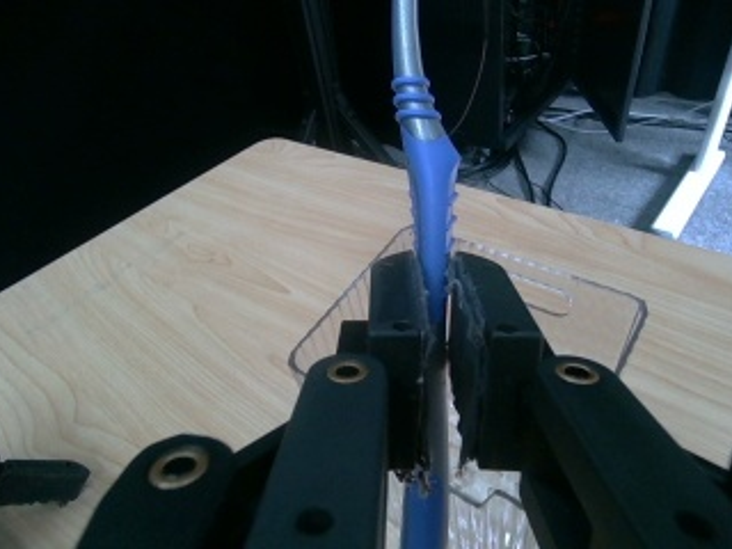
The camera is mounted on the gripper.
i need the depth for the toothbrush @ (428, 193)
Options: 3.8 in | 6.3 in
3.8 in
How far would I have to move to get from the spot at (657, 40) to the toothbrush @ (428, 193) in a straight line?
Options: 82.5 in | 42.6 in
82.5 in
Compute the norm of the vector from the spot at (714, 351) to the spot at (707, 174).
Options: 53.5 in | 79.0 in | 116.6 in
53.5 in
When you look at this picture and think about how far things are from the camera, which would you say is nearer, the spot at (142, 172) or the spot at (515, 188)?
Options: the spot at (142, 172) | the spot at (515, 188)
the spot at (142, 172)
